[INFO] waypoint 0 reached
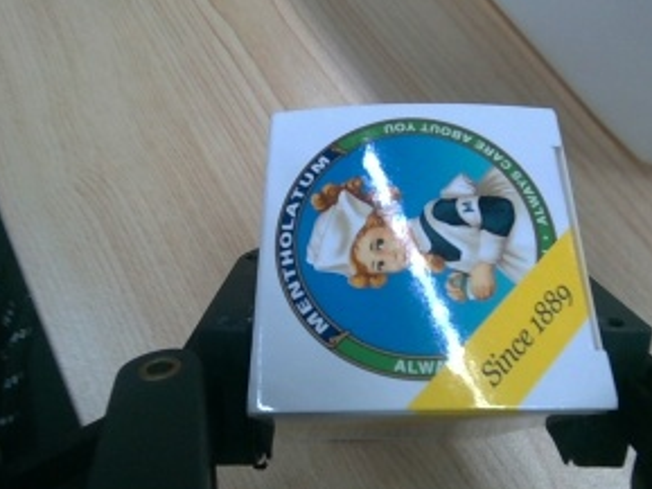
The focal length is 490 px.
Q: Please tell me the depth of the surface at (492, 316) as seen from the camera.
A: 2.4 inches
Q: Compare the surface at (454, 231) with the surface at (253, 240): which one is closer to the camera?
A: the surface at (454, 231)
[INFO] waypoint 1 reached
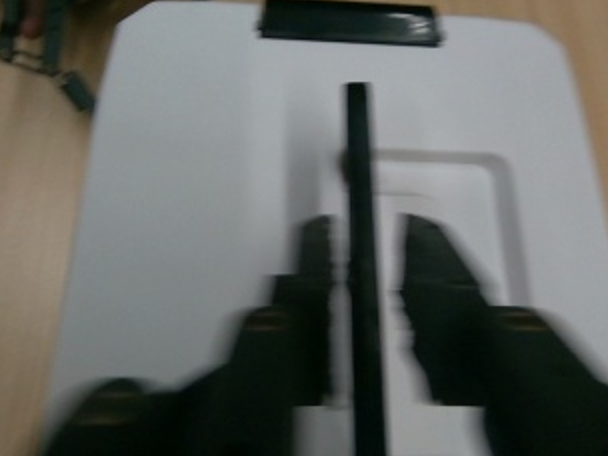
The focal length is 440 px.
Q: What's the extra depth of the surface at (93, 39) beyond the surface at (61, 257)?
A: 2.0 inches
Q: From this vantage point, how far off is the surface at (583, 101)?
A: 12.8 inches
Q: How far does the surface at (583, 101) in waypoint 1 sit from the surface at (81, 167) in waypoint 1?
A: 14.7 inches
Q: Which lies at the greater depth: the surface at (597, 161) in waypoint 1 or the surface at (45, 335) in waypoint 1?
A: the surface at (597, 161) in waypoint 1
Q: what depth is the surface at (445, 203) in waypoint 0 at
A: 2.6 inches
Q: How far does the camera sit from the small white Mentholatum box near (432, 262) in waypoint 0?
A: 2.5 inches
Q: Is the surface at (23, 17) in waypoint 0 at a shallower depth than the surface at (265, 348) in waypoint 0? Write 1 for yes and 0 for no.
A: 0
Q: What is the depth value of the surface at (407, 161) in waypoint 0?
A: 2.7 inches
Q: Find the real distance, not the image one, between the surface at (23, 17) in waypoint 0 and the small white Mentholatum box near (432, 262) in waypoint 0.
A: 7.4 inches
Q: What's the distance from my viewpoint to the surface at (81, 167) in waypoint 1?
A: 11.9 inches
